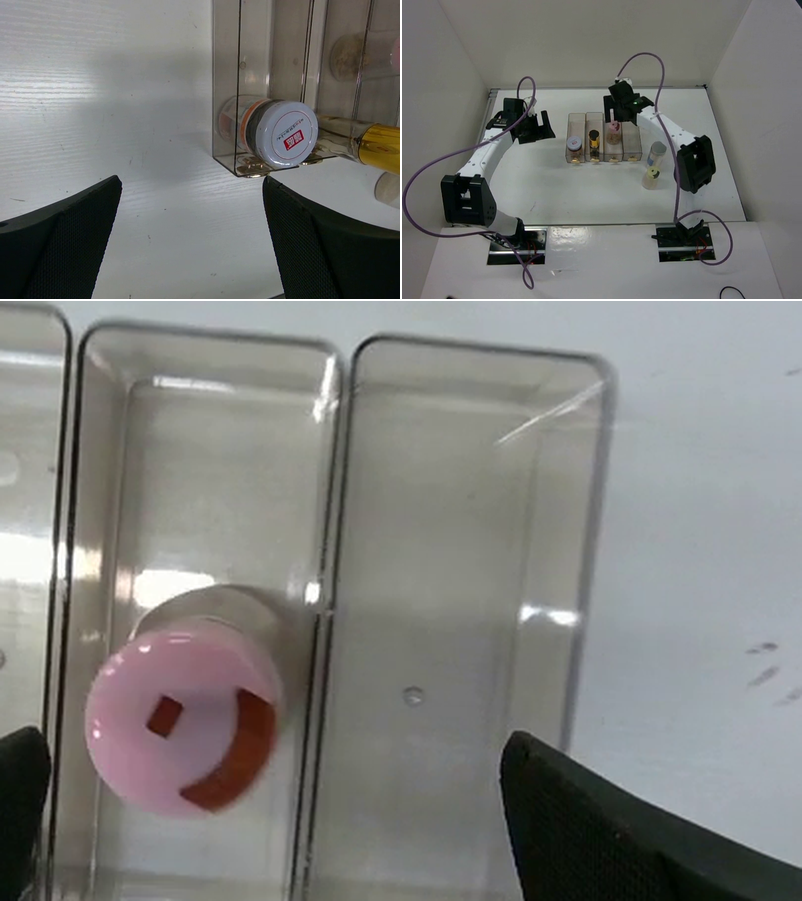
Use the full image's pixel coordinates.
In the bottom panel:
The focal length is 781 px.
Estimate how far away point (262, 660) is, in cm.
18.9
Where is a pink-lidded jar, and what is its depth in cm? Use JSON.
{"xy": [183, 717], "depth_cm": 18.6}
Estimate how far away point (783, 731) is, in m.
0.30
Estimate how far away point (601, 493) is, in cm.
29.2
